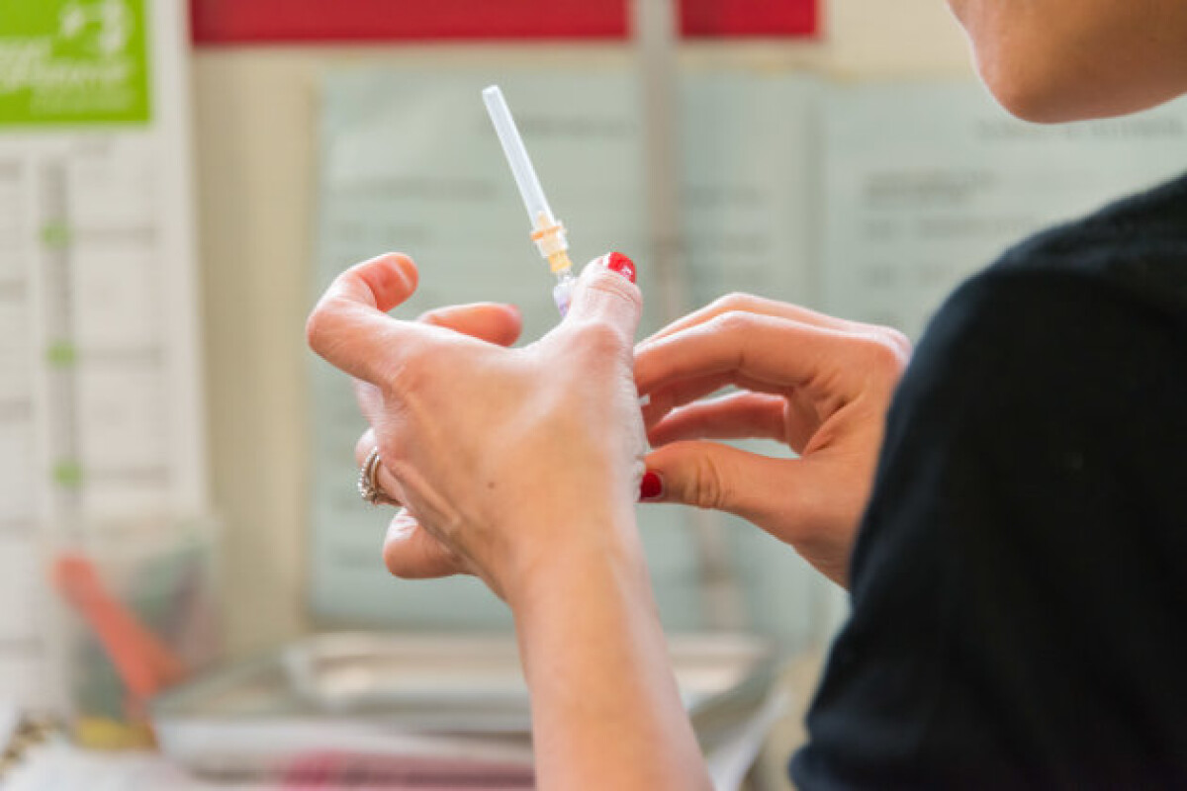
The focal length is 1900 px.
The estimated length of the stainless steel tray is 308 millimetres.
